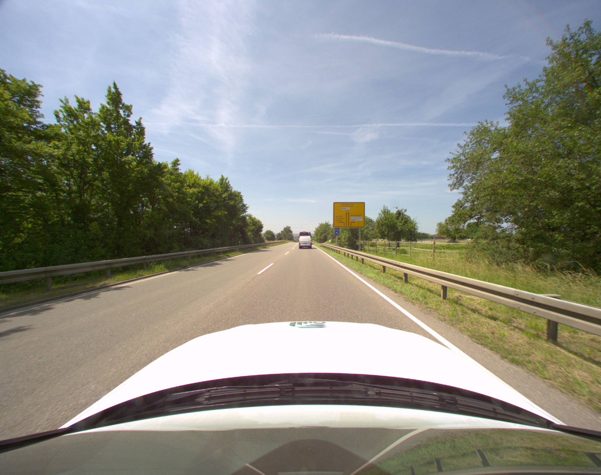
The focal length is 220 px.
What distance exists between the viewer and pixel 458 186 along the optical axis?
27.7 feet

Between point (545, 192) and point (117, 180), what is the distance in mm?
18355

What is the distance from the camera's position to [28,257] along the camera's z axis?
8.36 meters

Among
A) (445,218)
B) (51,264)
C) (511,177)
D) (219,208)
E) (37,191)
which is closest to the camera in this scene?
(511,177)

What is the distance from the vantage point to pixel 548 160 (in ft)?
20.8

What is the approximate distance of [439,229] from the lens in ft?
168

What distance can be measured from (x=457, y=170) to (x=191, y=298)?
993cm

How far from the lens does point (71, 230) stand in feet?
35.6

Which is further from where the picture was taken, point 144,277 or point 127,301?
point 144,277

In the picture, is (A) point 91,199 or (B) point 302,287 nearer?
(B) point 302,287

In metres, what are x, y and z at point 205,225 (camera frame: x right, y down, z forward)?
(-9.95, -1.08, 22.52)

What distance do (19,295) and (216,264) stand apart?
8023 mm

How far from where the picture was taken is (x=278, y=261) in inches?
602

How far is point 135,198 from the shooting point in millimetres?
13284

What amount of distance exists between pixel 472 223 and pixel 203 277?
1941cm

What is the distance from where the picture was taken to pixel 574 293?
4778mm

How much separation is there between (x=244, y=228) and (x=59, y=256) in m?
33.2

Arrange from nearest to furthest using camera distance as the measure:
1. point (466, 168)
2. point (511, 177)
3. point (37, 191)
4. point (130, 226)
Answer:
1. point (511, 177)
2. point (466, 168)
3. point (37, 191)
4. point (130, 226)

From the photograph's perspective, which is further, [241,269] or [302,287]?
[241,269]

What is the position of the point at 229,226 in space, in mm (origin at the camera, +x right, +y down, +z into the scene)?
(-10398, -1399, 31172)

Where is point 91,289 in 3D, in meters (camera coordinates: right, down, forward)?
(-6.60, 1.64, 6.96)

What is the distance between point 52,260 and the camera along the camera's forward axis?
921 centimetres

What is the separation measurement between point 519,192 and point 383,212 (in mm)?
23637
